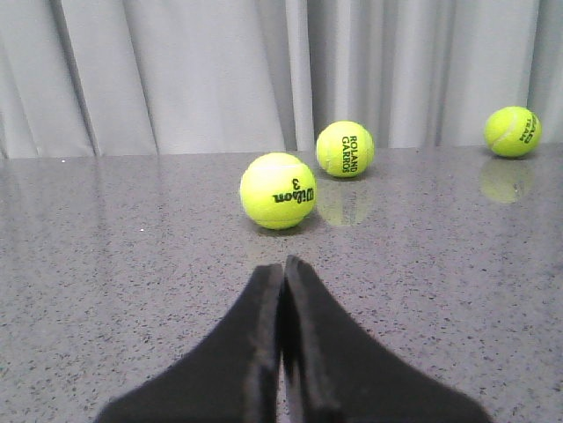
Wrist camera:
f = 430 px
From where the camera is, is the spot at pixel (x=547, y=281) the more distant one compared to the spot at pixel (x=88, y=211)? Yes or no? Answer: no
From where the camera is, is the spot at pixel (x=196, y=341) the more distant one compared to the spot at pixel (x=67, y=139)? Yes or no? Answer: no
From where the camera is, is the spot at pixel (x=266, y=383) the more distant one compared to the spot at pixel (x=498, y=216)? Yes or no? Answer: no
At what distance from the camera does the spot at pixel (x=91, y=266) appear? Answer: 351 millimetres
